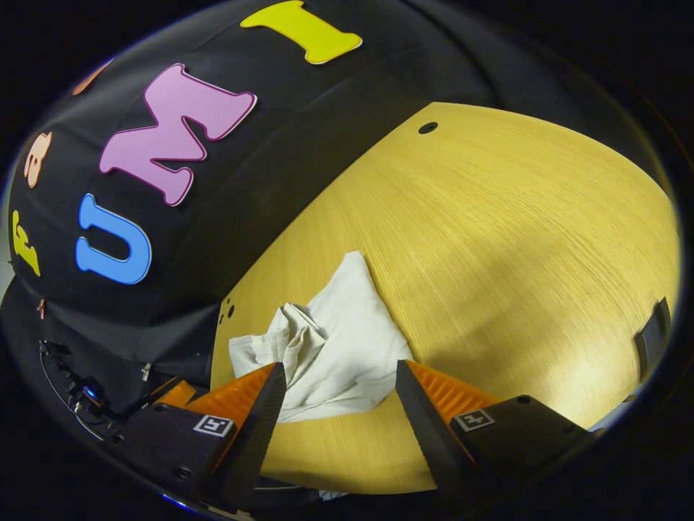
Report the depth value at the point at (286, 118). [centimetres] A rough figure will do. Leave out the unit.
46
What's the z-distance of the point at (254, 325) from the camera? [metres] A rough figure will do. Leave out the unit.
0.55
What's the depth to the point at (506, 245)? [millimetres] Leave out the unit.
217
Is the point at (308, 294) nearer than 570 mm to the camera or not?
Yes
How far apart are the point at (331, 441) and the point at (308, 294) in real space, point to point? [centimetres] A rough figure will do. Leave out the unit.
31
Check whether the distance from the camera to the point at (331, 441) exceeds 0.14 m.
Yes
